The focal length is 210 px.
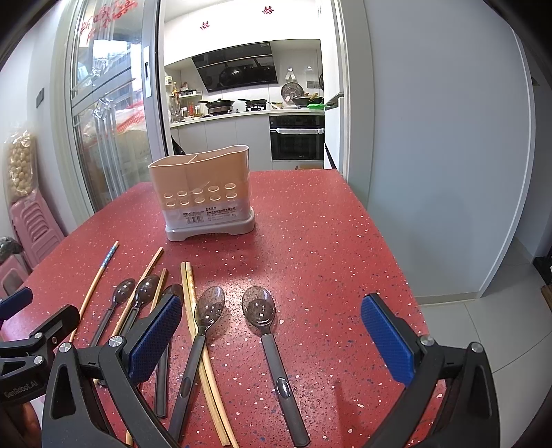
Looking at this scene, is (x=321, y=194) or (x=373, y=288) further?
(x=321, y=194)

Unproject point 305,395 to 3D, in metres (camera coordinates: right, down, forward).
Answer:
(0.028, 0.127, 0.131)

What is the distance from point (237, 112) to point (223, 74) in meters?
0.752

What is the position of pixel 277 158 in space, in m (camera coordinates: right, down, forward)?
(0.069, -0.777, 2.036)

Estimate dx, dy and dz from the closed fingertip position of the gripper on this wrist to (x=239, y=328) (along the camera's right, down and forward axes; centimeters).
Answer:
(-3.2, 5.6, 6.5)

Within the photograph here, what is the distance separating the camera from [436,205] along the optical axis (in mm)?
520

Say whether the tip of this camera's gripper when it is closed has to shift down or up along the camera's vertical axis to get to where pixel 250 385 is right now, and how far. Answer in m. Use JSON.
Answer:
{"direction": "down", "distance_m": 0.087}

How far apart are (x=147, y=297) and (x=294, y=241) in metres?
0.220

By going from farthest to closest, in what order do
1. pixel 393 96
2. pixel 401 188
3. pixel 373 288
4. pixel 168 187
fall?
pixel 401 188, pixel 393 96, pixel 168 187, pixel 373 288

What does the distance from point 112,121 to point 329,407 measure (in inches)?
44.33

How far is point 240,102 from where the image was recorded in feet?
6.700

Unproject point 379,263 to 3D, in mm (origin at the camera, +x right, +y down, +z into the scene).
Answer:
(146, 37, 256)

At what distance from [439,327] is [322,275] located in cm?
91.5

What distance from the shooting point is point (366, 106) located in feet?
1.416

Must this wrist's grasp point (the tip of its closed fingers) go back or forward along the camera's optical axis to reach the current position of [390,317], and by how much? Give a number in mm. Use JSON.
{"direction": "back", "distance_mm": 49}

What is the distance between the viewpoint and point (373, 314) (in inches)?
3.62

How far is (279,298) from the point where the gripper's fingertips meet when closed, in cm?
10.1

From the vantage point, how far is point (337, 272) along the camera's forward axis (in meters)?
0.252

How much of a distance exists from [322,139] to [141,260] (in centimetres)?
195.5

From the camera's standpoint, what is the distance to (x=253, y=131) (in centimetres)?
192.2

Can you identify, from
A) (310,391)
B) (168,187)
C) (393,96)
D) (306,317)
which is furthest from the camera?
(393,96)

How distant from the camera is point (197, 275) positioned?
0.861 feet

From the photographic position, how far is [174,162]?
1.068ft

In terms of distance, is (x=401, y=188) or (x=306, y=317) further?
(x=401, y=188)

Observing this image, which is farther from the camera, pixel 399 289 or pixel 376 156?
pixel 376 156

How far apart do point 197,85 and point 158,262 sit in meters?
2.763

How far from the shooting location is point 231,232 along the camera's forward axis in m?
0.338
